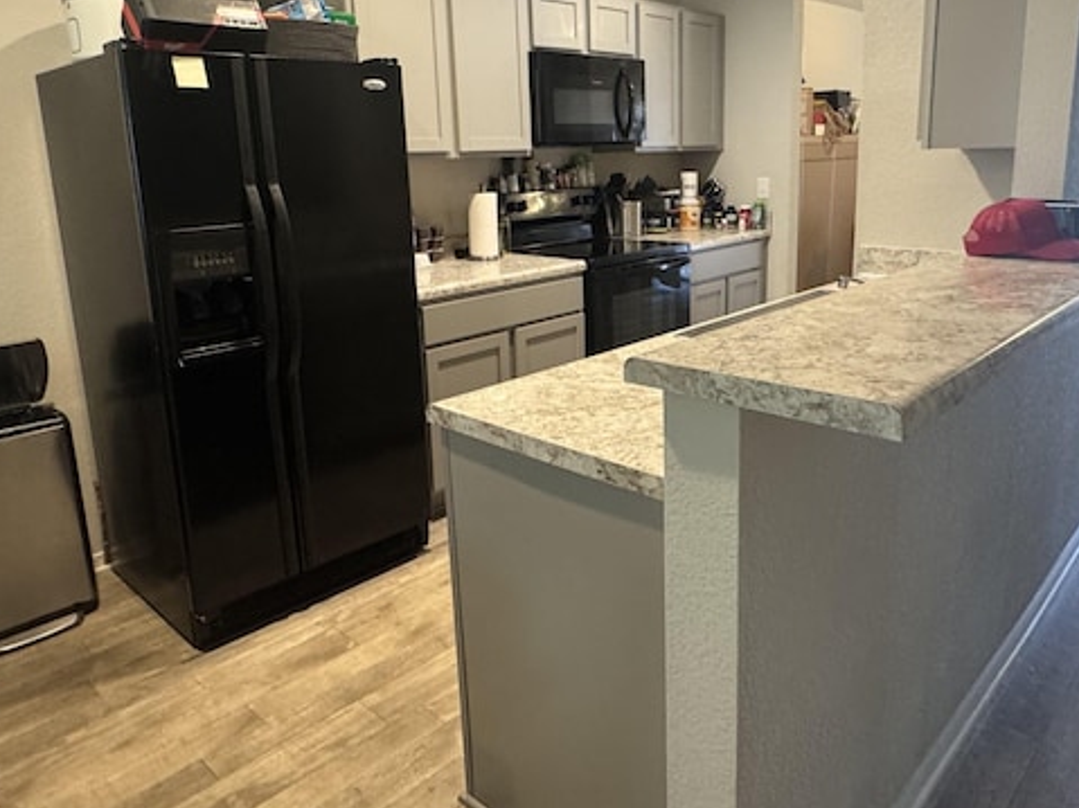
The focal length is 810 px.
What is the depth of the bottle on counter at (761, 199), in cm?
465.2
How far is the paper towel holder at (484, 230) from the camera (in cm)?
353.9
